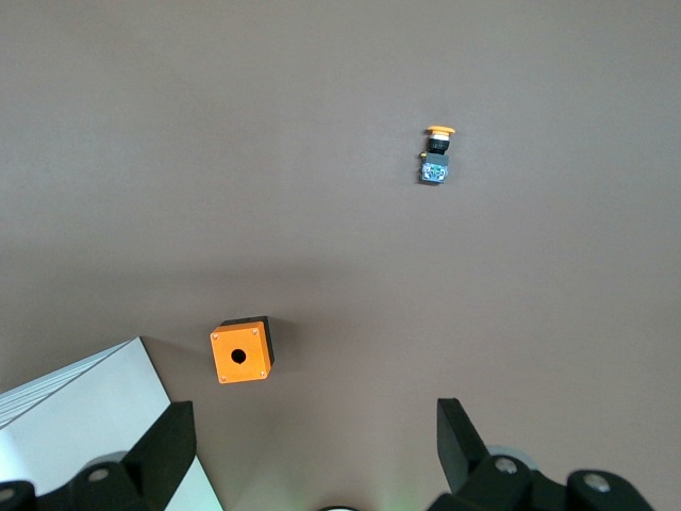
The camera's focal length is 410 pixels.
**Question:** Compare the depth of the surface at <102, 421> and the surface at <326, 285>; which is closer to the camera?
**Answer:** the surface at <102, 421>

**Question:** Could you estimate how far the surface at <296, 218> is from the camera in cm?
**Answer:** approximately 62.5 centimetres

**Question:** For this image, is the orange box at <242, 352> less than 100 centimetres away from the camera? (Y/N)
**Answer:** Y

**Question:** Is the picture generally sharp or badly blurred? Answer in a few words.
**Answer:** Generally sharp

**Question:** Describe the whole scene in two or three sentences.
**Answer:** A plain grey-beige surface holds a small orange and black box with a round hole in its face, and farther up lies a small part with a yellow-orange cap, a black middle and a blue-grey base. A white, flat-sided object with a layered-looking edge sits at the lower left. Two dark gripper fingers reach in from the bottom of the view.

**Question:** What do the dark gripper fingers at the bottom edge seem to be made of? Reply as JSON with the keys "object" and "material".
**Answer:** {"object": "gripper fingers", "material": "black plastic or coated metal, with metal screws"}

